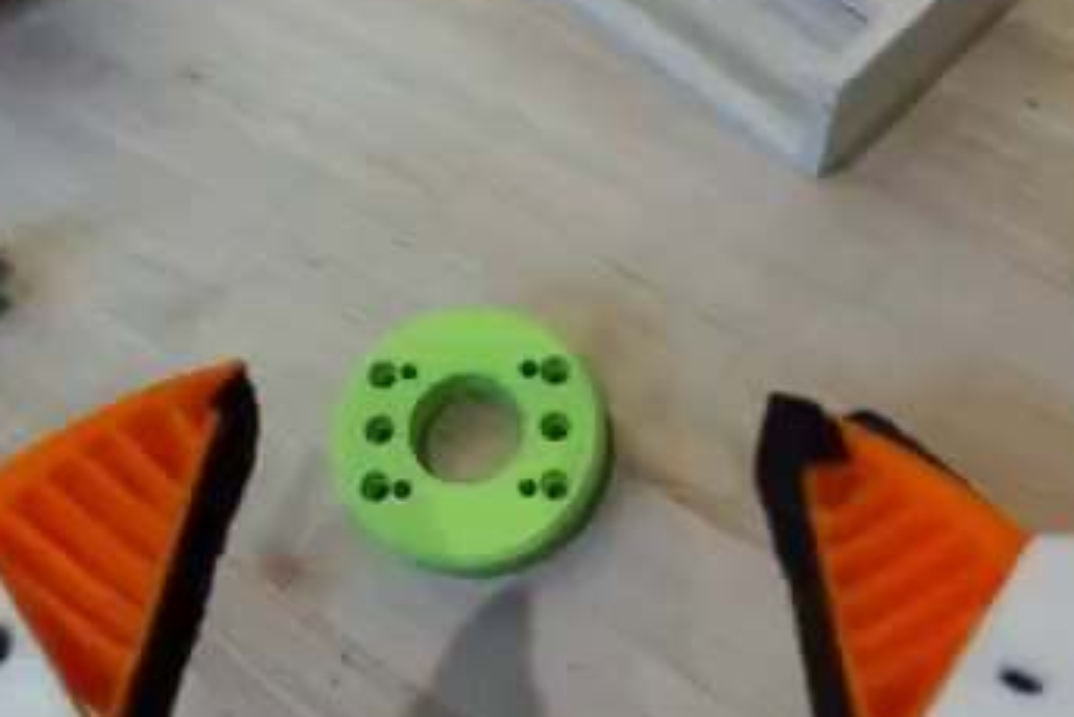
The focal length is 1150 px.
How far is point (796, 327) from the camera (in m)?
0.39
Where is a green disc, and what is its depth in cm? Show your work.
Pixel: (477, 527)
Edges: (333, 443), (609, 443)
Apparent size = 609 - 333 = 276 px
Real size ≈ 8.9 cm
Distance from the camera = focal length · real size / apparent size = 1150 · 8.9 / 276 = 37.1 cm
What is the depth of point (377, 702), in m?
0.36
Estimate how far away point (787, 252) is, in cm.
39.8
